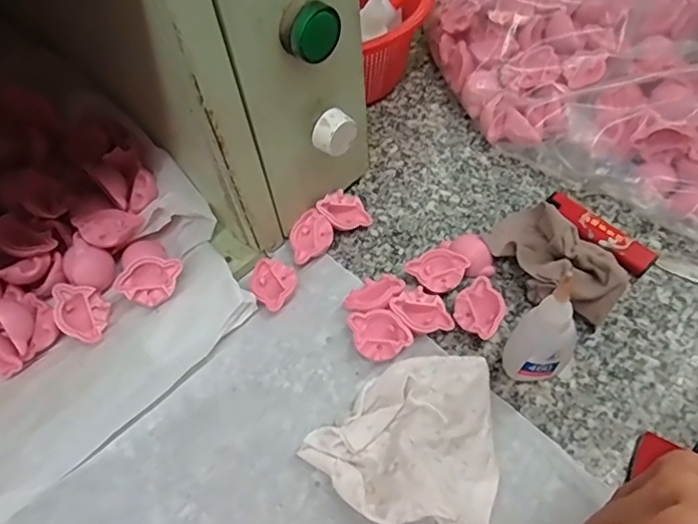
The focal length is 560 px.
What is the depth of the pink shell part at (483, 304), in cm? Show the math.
Edge pixels: (461, 290), (497, 330)
Physical span ≈ 3.2 cm
Span in the image = sqrt((497 - 461)^2 + (330 - 290)^2) = 54 px
Depth = focal length * physical span / span in the image = 560 * 3.2 / 54 = 33.2 cm
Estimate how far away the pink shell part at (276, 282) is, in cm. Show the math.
Edge pixels: (292, 266), (264, 306)
Physical span ≈ 3.0 cm
Span in the image = sqrt((292 - 264)^2 + (306 - 266)^2) = 49 px
Depth = focal length * physical span / span in the image = 560 * 3.0 / 49 = 34.3 cm
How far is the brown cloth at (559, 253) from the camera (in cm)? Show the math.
Edge pixels: (498, 221), (610, 311)
Physical span ≈ 8.7 cm
Span in the image = sqrt((610 - 498)^2 + (311 - 221)^2) = 144 px
Depth = focal length * physical span / span in the image = 560 * 8.7 / 144 = 33.8 cm
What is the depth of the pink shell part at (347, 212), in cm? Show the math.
Edge pixels: (338, 189), (365, 227)
Physical span ≈ 3.1 cm
Span in the image = sqrt((365 - 338)^2 + (227 - 189)^2) = 47 px
Depth = focal length * physical span / span in the image = 560 * 3.1 / 47 = 36.9 cm
